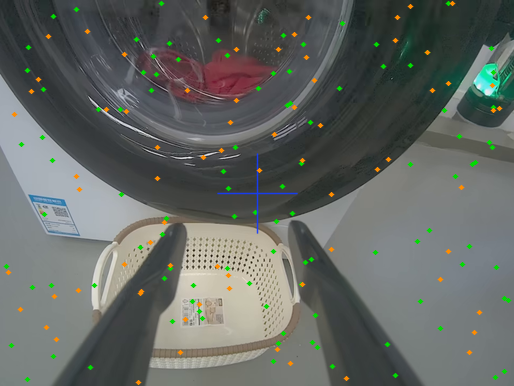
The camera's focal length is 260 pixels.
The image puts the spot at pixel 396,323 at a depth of 57.0 centimeters.
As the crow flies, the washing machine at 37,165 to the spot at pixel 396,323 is 76.4 centimeters.
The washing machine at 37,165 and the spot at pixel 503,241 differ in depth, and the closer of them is the washing machine at 37,165.
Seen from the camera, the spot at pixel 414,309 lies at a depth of 60.5 centimeters.
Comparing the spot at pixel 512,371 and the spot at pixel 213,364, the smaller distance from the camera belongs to the spot at pixel 213,364.
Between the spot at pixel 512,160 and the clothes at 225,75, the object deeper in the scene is the spot at pixel 512,160.
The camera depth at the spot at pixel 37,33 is 27.5 centimeters.
